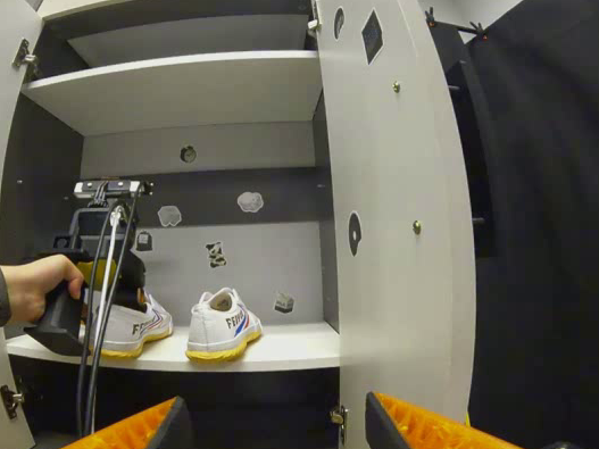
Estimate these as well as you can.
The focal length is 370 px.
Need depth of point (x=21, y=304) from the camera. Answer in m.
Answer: about 0.249 meters
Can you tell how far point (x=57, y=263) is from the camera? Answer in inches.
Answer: about 11.7 inches
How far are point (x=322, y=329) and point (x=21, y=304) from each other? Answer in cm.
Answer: about 48.6 centimeters
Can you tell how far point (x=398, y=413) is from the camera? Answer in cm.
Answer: about 12.2 centimeters
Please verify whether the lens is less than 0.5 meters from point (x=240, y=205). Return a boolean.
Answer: false
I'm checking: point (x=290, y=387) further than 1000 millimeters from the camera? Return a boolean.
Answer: false
